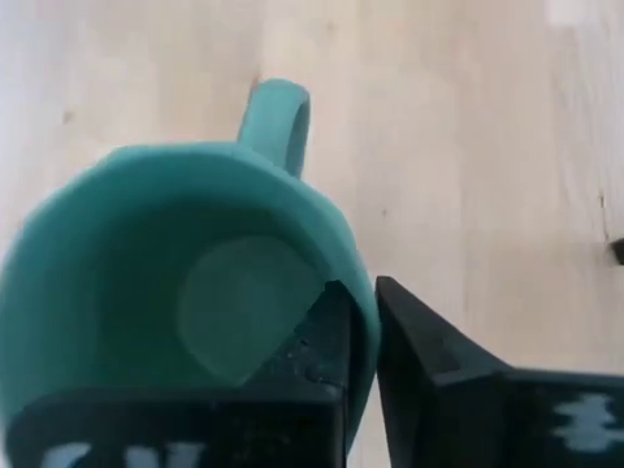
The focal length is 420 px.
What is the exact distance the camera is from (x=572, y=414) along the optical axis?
0.115 ft

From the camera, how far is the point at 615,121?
0.197 meters

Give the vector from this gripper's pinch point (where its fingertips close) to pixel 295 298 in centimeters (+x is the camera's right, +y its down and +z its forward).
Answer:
(-1.6, 0.2, 2.8)

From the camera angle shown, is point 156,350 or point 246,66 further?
point 246,66

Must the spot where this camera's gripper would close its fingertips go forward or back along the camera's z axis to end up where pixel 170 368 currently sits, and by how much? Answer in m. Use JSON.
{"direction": "forward", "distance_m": 0.019}

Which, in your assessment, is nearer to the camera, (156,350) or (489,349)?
(156,350)

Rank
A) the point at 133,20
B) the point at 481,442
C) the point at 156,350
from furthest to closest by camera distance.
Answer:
the point at 133,20 → the point at 156,350 → the point at 481,442

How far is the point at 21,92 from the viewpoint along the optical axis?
20.0 cm

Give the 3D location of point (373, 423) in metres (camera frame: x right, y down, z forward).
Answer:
(0.027, 0.082, 0.181)

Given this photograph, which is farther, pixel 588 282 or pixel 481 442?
pixel 588 282

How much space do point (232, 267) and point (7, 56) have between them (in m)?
0.168

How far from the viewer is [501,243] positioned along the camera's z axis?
7.48 inches

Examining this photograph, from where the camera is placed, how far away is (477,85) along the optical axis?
0.200m

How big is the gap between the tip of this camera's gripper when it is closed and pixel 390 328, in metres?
0.029

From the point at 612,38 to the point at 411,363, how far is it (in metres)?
0.219

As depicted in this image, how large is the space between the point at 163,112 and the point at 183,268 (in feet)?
0.322

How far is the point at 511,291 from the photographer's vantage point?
187mm

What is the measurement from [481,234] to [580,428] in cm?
16.5

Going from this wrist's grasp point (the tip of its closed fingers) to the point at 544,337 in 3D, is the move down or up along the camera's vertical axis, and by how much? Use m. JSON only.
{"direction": "down", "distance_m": 0.027}

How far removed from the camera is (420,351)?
0.221 feet

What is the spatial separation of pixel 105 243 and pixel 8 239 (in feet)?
0.379

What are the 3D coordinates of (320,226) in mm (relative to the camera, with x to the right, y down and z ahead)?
(2, -2, 92)

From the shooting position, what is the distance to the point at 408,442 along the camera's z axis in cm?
7.2

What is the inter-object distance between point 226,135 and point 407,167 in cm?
8.5

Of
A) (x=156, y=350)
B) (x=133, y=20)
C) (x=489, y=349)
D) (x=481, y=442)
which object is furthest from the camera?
(x=133, y=20)

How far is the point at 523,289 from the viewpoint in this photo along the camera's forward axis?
188 millimetres

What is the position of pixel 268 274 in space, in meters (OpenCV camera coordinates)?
(-0.014, 0.013, 0.137)
